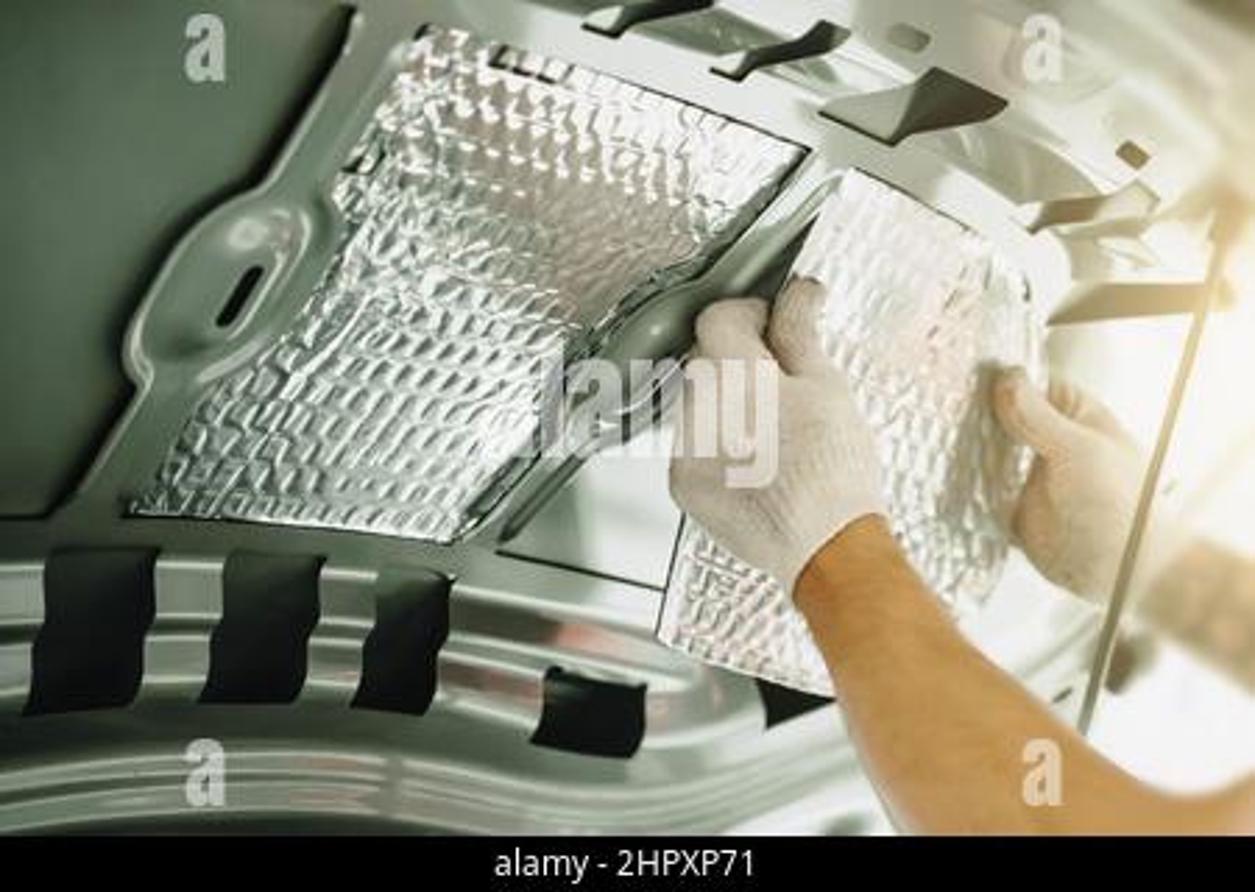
> What's the actual width across the white knitted glove at <785, 441>? A rough figure will do.
92 mm.
> Can you tell how far the white knitted glove at <785, 441> is from the camera? A rough figure will do.
986 mm.
> Please estimate the real-world length of the adhesive foil strip at <464, 291>, taking its longest visible dimension. A rough figure will do.
299 mm.
